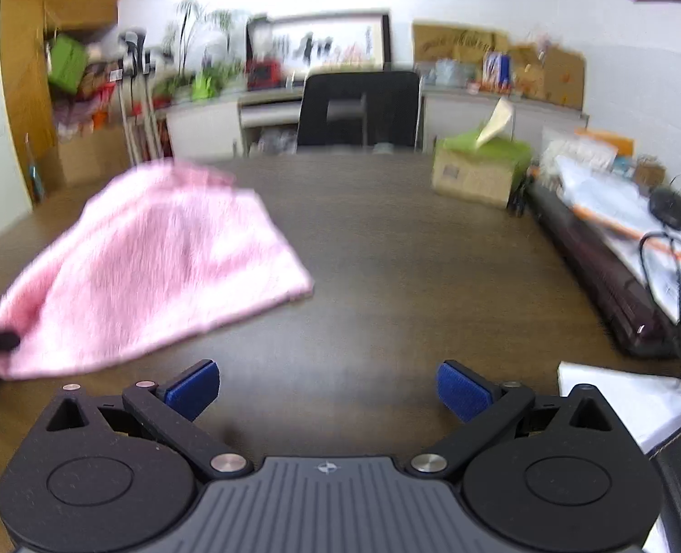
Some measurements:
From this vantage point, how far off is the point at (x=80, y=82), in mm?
1379

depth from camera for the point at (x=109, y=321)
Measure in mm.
181

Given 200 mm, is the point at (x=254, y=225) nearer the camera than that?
no

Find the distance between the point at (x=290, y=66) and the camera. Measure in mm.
1672

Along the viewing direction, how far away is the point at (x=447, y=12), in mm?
1409

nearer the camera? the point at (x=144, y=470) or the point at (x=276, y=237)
point at (x=144, y=470)

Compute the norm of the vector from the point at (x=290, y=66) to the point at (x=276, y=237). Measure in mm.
1857

